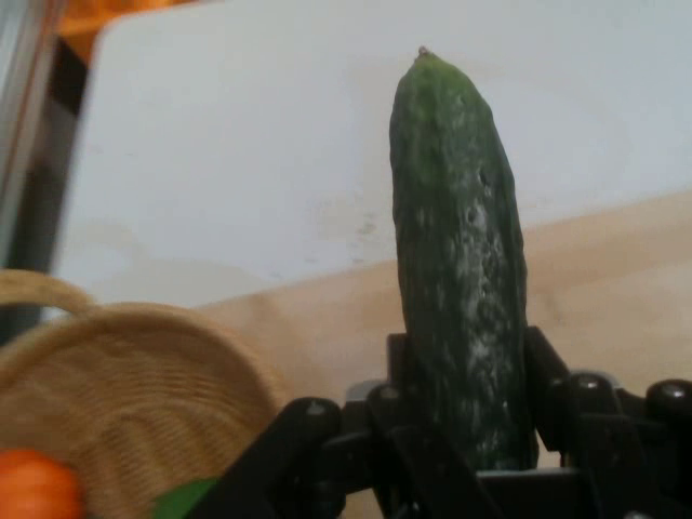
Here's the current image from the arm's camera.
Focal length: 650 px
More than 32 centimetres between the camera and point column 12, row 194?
Yes.

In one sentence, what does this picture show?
A black gripper is holding a cucumber near a wicker basket, over a white and pale wooden surface.

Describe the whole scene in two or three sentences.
A black gripper holds a dark green cucumber upright above a surface that is part white and part light wood. At the lower left is a woven basket with a handle, with an orange-red item and something green in it.

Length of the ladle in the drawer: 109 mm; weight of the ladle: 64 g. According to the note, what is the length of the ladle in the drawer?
109 mm

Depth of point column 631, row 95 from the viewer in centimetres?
Approximately 48.1 centimetres.

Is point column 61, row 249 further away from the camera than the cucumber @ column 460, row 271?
Yes.

